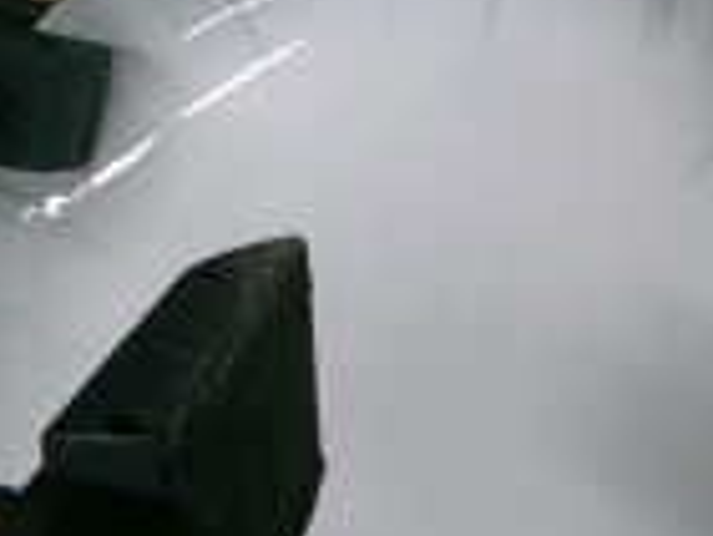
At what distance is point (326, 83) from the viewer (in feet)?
0.633

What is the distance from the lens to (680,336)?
0.475 ft

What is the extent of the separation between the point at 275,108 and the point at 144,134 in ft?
0.084

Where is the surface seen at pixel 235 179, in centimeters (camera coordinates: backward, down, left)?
(-20.3, -1.6, 2.1)

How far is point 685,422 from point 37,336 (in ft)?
0.396

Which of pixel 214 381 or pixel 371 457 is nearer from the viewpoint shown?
pixel 214 381

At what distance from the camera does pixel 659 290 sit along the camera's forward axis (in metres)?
0.151

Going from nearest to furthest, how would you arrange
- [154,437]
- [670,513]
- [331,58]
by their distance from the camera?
[154,437]
[670,513]
[331,58]

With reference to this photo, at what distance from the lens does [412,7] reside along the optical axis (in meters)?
0.181

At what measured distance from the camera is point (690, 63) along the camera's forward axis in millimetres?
144

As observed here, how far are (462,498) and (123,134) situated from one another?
0.091 m

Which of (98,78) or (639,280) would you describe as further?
(98,78)

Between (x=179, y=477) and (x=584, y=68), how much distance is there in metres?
0.107

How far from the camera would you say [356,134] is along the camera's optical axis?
19.2 centimetres

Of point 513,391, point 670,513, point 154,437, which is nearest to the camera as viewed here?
point 154,437

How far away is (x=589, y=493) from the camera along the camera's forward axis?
151 mm

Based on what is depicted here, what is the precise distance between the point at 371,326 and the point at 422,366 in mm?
13

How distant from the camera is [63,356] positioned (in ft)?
0.678

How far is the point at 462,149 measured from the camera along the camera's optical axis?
0.180 meters

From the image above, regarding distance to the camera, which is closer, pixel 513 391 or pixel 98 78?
pixel 513 391

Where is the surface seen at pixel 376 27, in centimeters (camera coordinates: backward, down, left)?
(-18.5, -4.0, -0.4)

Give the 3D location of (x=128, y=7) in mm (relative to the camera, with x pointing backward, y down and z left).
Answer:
(-201, -45, 39)
